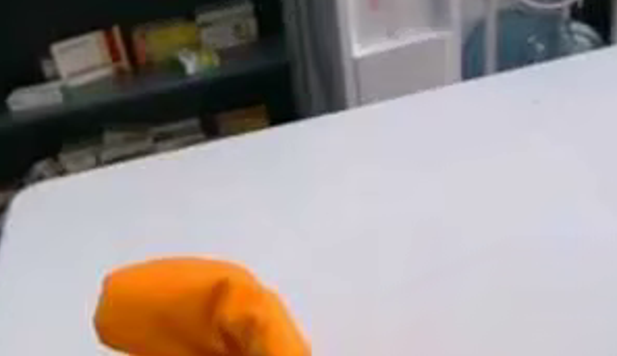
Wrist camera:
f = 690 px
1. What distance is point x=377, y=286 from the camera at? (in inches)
17 inches.
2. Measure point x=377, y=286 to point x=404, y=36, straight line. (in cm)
Around 127 centimeters, point to point.
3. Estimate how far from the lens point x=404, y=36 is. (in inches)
About 64 inches from the camera.
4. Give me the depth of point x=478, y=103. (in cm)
Its depth is about 61 centimeters.
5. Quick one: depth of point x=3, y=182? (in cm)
It's about 188 centimeters away.
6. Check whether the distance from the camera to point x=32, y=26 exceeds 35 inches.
yep
